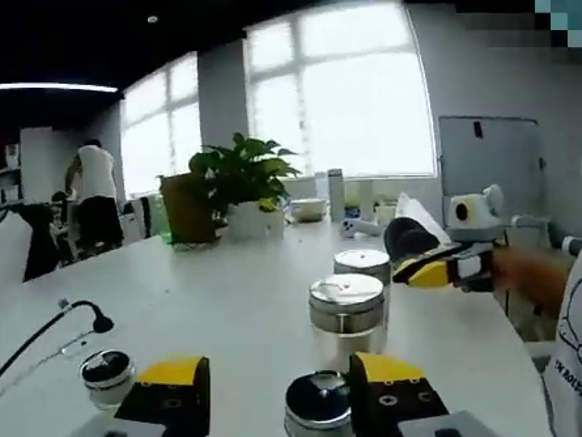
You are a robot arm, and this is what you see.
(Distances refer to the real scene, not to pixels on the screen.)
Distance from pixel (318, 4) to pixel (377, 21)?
0.65 meters

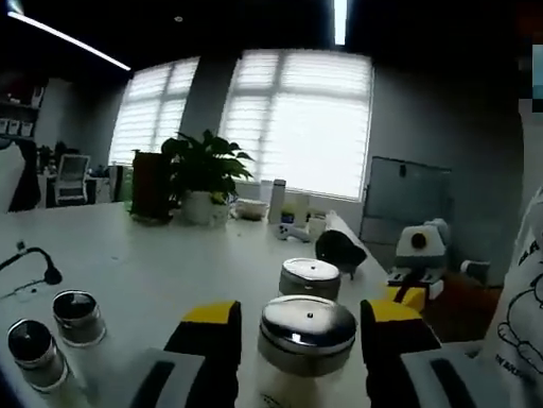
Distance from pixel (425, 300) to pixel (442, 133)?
2.55 meters

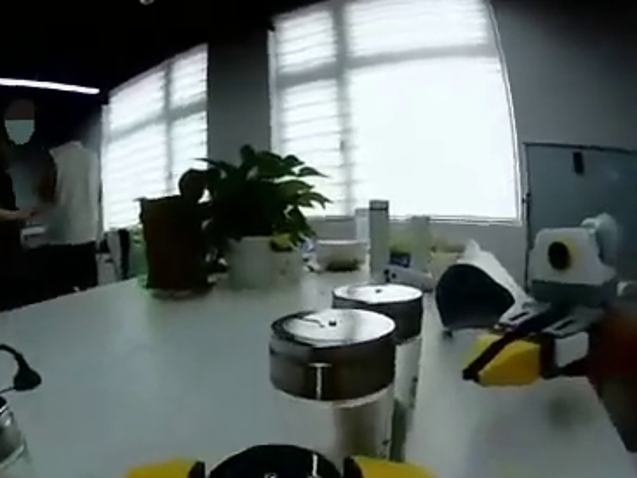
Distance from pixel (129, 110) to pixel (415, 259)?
3.76 meters

